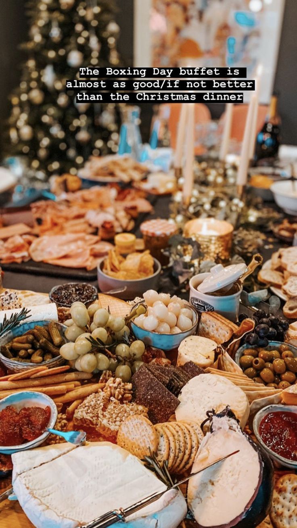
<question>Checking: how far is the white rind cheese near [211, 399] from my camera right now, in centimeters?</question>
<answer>97.9</answer>
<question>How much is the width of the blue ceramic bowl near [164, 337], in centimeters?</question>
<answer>10.2</answer>
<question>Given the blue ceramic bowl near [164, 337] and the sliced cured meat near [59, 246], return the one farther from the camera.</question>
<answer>sliced cured meat</answer>
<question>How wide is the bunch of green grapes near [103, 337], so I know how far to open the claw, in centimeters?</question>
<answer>10.7</answer>
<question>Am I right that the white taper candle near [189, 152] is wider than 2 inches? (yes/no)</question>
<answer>no</answer>
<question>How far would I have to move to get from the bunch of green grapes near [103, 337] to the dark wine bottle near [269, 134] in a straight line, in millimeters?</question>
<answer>1237</answer>
